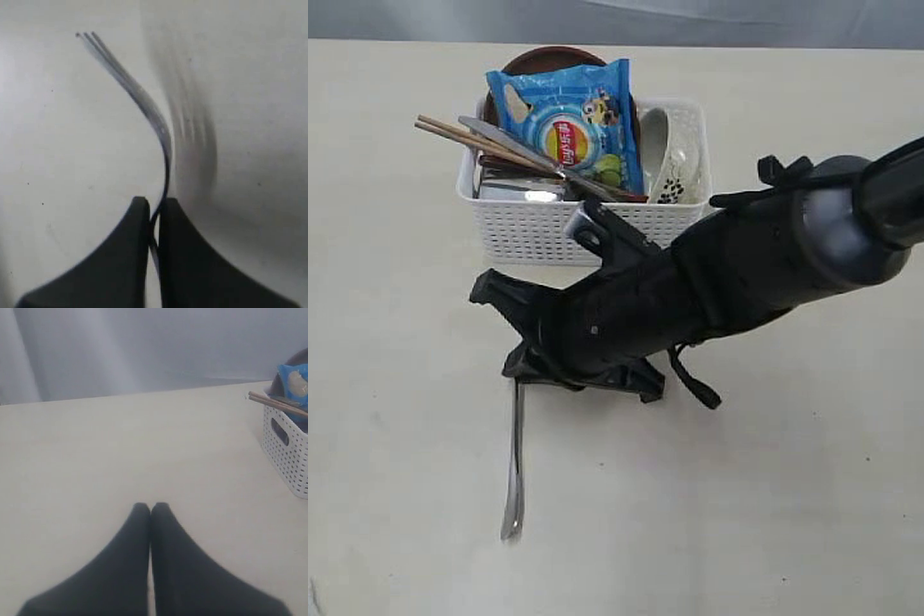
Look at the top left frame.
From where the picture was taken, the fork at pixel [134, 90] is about 135 millimeters away.
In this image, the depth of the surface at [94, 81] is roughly 150 millimeters.
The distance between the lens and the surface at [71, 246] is 202 millimeters.
